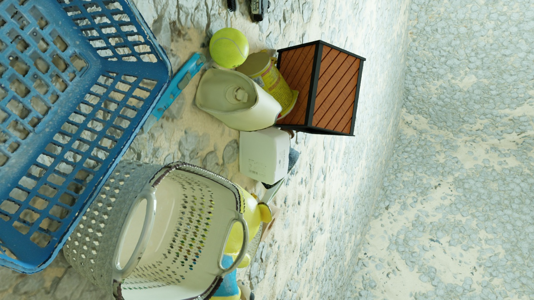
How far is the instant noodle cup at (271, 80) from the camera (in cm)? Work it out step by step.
Edges: (248, 55), (292, 109)
True size: about 13.5 cm
Size in pixels = sqrt((292 - 248)^2 + (109 - 55)^2) = 70 px
Focal length: about 380 px
Distance from the camera = focal length * true size / size in pixels = 380 * 13.5 / 70 = 73.3 cm
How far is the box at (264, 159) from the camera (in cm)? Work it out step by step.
Edges: (269, 127), (269, 184)
True size: about 12.2 cm
Size in pixels = 184 - 127 = 57 px
Distance from the camera = focal length * true size / size in pixels = 380 * 12.2 / 57 = 81.3 cm
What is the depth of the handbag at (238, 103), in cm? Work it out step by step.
Edges: (201, 77), (274, 123)
True size: about 14.9 cm
Size in pixels = sqrt((274 - 201)^2 + (123 - 77)^2) = 86 px
Distance from the camera = focal length * true size / size in pixels = 380 * 14.9 / 86 = 65.8 cm
